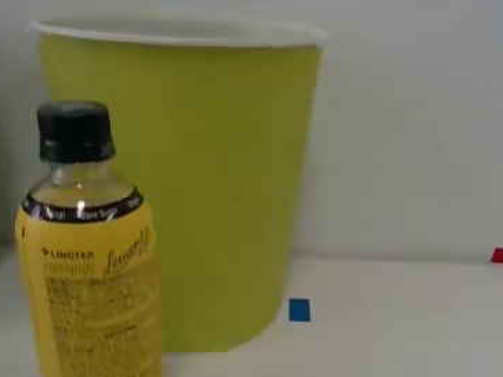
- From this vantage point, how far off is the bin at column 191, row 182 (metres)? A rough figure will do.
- about 0.35 m
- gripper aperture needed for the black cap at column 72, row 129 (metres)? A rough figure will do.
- about 0.03 m
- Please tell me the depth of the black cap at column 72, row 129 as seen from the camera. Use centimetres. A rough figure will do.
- about 23 cm
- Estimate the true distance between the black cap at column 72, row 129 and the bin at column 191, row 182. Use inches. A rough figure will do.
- about 5 in
